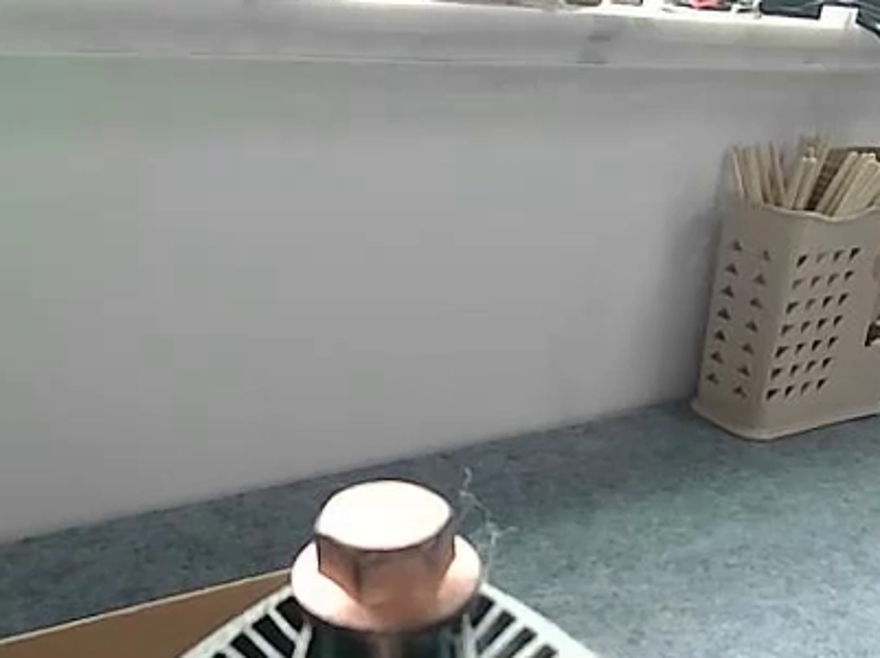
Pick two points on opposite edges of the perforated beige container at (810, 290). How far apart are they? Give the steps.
Physical span ≈ 14.8 cm
Opposite edges: (795, 431), (828, 221)
Span in the image = sqrt((828 - 795)^2 + (431 - 221)^2) = 213 px
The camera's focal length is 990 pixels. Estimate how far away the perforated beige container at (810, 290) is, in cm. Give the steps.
Distance = focal length * physical span / span in the image = 990 * 14.8 / 213 = 68.8 cm
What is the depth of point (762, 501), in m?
0.605
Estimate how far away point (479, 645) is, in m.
0.112
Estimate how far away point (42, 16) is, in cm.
39.6
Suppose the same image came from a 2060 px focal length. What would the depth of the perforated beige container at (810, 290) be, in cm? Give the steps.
Distance = focal length * physical span / span in the image = 2060 * 14.8 / 213 = 143.1 cm
